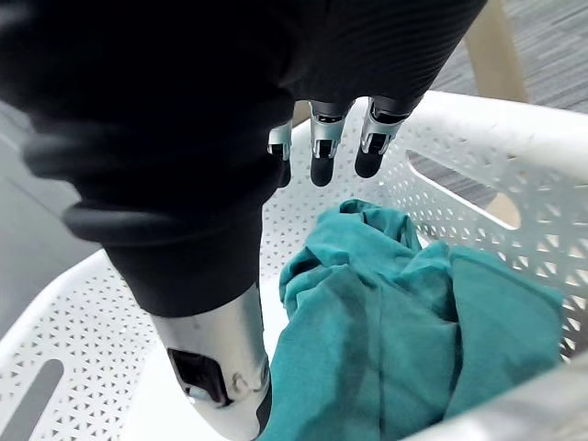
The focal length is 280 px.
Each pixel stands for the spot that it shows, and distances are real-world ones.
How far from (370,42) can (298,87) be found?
21mm

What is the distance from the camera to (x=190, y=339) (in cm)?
6.0

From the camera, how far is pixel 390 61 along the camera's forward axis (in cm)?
7.6

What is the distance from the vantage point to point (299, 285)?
23.8 centimetres

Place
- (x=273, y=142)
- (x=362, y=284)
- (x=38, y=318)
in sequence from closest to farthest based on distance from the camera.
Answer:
(x=273, y=142) < (x=362, y=284) < (x=38, y=318)

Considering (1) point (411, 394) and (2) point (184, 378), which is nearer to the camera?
(2) point (184, 378)

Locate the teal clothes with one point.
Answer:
(394,321)

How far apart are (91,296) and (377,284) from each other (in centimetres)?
28.7

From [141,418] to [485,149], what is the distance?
365 mm

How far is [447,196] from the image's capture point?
0.21 m

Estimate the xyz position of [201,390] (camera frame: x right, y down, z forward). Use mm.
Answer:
(-21, 39, 67)

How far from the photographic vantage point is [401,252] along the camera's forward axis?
240 mm

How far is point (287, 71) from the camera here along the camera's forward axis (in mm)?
53

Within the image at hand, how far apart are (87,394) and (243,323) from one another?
314mm

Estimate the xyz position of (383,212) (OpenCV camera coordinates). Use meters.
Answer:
(0.093, -0.017, 0.267)

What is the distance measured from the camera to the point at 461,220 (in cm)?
20.8

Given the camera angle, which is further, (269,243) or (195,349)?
(269,243)

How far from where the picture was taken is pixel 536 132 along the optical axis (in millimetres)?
144
